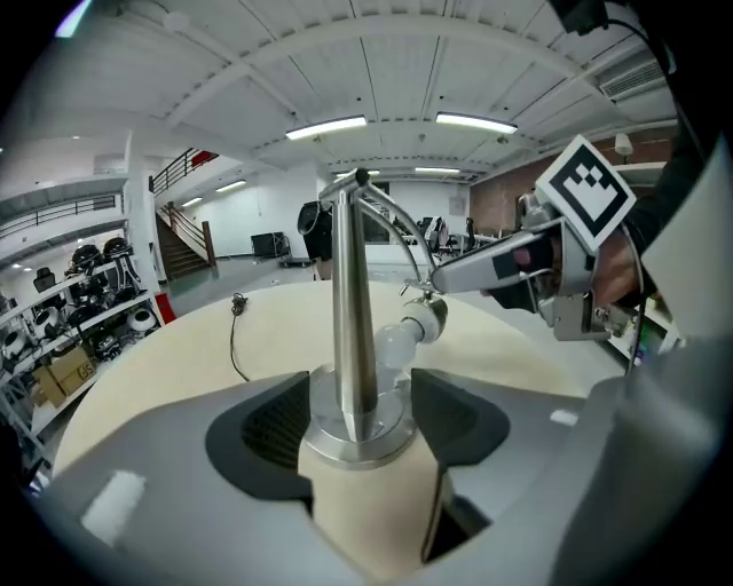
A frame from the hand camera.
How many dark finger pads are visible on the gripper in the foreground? There are two dark finger pads on the gripper in the foreground.
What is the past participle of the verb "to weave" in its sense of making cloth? The past participle is "woven".
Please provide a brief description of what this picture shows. A wide-angle view shows a gripper reaching around the metal stem of a lamp on a pale round table, while a second device held by a person is near the bulb, in a large room with shelves and a staircase.
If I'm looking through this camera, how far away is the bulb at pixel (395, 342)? 0.165m
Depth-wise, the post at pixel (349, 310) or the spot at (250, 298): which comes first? the post at pixel (349, 310)
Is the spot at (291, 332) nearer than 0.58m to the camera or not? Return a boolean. true
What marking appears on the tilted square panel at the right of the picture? It bears a blocky black-and-white pattern, resembling a machine-readable marker.
